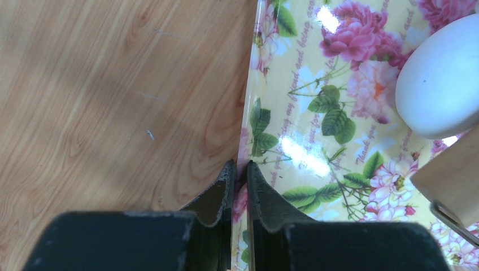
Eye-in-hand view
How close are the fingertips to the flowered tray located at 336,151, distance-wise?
5.9 cm
